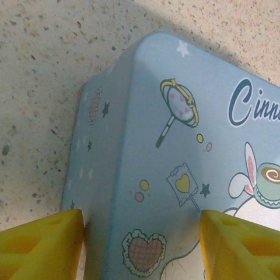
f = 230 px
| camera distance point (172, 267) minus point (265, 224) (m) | -0.03 |
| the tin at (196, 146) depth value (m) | 0.09 |
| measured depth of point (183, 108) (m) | 0.09 |
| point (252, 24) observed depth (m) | 0.23 |
